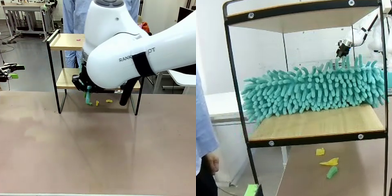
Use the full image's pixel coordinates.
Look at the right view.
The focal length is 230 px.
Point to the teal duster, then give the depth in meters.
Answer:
(314, 89), 0.413 meters

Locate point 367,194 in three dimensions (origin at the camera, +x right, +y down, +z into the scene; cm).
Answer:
(14.1, 18.4, 40.2)

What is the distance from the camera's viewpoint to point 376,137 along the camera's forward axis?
30.3 centimetres

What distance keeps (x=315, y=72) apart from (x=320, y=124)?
0.327ft

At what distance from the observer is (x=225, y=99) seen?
1.536 m

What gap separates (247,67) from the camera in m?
2.868

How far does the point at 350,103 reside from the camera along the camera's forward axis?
419mm

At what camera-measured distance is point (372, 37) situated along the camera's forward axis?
2657 mm

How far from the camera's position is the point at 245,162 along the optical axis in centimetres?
224.4

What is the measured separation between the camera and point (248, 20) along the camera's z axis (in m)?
0.291

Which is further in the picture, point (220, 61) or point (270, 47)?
point (270, 47)

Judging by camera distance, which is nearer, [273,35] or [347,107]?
[347,107]

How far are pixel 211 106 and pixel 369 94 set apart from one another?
46.99 inches

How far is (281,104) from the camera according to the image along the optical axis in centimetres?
41.3

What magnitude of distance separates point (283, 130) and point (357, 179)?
0.222 m

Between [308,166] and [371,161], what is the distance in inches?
6.18

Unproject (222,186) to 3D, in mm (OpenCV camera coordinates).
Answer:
(-664, 789, 1939)

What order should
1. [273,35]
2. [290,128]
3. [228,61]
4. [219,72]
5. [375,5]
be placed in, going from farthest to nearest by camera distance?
[273,35]
[228,61]
[219,72]
[290,128]
[375,5]
